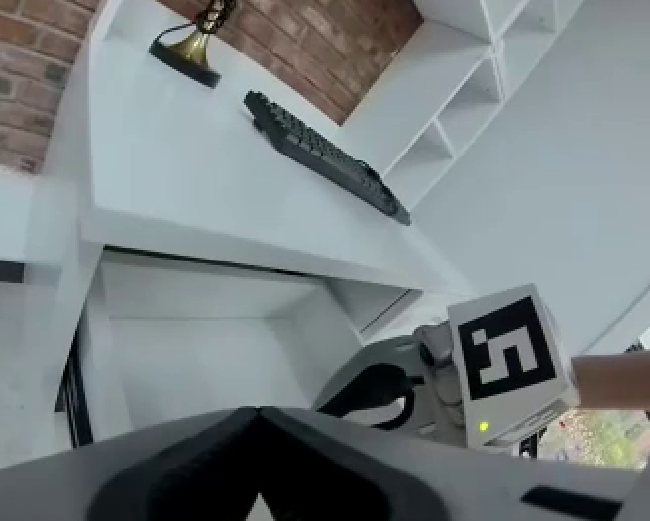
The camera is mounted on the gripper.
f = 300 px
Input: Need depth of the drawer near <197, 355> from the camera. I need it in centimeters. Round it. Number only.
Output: 29
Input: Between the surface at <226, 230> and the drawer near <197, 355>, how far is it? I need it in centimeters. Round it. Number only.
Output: 23
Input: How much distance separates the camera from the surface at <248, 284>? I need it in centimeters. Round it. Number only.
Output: 34
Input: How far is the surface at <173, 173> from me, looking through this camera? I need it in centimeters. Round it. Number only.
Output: 13
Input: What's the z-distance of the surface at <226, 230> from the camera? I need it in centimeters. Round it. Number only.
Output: 12
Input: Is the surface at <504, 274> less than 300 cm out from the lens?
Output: yes
